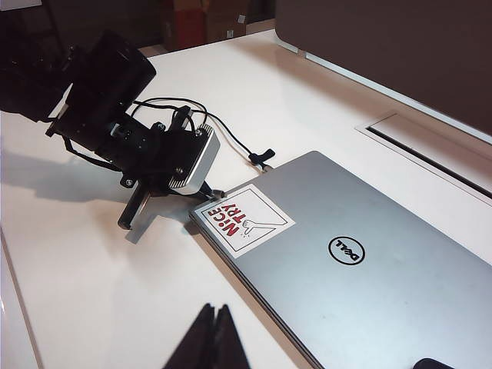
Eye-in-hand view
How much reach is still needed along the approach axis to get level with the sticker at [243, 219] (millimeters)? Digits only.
279
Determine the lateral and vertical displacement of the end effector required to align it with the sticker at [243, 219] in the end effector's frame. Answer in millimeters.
left 6 / down 179
